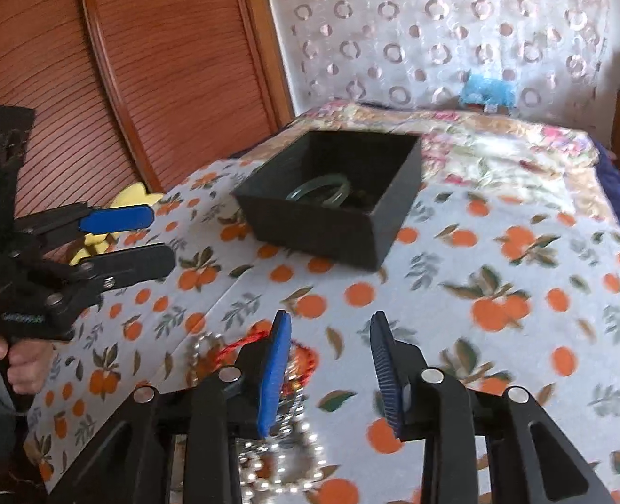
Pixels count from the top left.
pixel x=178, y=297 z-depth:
24.4 cm
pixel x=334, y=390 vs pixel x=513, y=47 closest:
Pixel x=334, y=390
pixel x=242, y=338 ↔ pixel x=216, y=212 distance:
18.5 cm
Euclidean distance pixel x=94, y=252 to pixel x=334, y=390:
64.3 cm
